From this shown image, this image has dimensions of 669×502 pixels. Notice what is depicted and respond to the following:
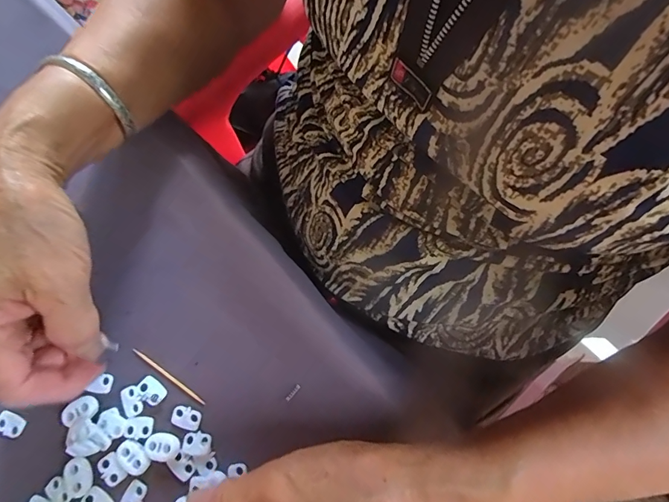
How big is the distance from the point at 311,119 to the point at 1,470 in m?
0.30

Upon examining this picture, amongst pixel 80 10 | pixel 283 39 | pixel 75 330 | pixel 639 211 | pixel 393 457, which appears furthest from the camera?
pixel 80 10

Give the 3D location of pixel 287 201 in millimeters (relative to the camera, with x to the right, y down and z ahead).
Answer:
(-37, -40, 323)

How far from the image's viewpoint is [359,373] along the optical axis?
0.27 metres

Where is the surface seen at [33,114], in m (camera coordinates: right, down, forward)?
(-0.157, -0.071, 0.215)

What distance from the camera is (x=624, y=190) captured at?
144mm

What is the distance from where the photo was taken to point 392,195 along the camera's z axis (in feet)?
0.75

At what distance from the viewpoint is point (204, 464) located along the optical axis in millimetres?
250

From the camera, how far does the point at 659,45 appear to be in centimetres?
11.4

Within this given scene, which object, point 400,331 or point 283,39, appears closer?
point 400,331

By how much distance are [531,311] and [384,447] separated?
0.14 meters

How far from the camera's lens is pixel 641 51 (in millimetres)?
118

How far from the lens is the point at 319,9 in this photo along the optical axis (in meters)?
0.21

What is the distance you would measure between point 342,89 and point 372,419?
0.667ft

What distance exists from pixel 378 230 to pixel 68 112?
0.624 ft

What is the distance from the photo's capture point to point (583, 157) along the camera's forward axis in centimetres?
14.3

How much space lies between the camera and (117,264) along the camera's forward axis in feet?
0.92

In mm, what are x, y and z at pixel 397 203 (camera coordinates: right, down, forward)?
(37, -27, 229)

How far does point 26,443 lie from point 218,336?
135 mm

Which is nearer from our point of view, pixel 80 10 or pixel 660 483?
pixel 660 483

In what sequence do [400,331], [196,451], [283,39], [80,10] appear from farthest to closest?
[80,10], [283,39], [400,331], [196,451]

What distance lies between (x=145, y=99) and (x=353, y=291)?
0.635 ft
